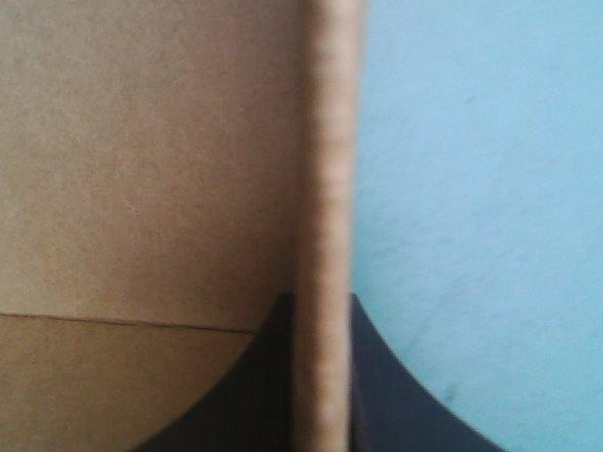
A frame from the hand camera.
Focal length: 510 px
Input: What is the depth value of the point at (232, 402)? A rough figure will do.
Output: Around 8 cm.
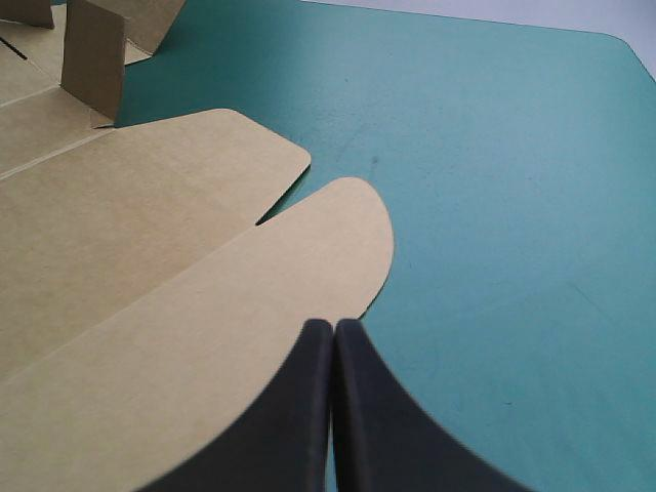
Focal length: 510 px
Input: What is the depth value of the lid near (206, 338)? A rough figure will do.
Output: Around 26 cm.
